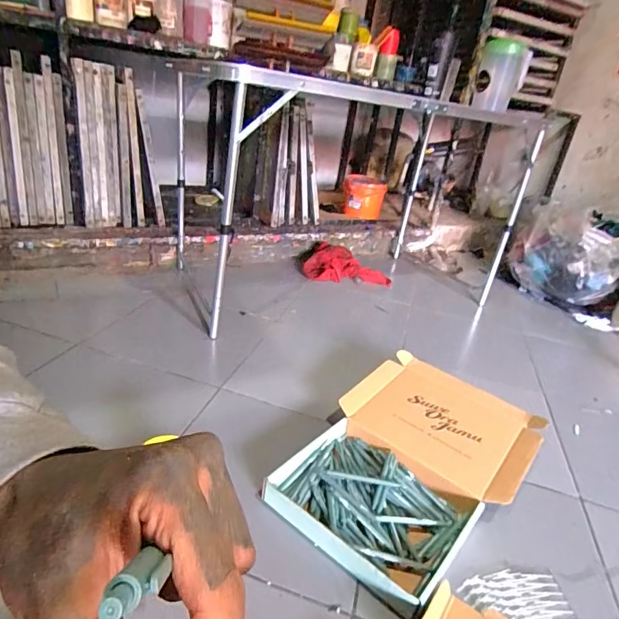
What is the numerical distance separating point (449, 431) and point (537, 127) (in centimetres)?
205.6

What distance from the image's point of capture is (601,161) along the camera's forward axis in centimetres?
203.5

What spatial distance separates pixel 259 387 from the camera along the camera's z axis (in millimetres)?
1077

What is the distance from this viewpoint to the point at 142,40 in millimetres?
1392

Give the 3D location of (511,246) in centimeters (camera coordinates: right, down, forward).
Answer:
(86.0, -26.6, 191.5)

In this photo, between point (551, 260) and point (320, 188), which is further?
point (320, 188)

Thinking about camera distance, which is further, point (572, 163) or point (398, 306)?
point (572, 163)

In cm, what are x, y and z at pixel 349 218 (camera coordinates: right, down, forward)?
(18.9, -43.2, 212.1)

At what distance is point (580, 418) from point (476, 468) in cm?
46.6

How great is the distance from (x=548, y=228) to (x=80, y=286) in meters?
1.699

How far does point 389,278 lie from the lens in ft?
5.796

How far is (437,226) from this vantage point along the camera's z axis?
213.9 cm

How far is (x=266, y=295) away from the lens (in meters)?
1.567

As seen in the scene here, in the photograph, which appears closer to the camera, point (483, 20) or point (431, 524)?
point (431, 524)

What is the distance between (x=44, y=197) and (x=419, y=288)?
1.352m

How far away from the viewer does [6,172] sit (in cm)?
136.7

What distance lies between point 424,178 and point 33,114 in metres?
1.817

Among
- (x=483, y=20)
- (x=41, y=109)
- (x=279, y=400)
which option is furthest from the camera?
(x=483, y=20)

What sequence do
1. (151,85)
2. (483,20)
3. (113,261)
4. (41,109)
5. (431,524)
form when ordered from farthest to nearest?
(151,85), (483,20), (113,261), (41,109), (431,524)

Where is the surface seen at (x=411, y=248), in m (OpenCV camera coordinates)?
(0.479, -0.286, 2.100)

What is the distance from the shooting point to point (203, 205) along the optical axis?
2032mm

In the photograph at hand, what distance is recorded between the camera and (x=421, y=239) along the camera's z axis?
210.9 centimetres

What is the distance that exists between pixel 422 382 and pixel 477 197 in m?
1.590
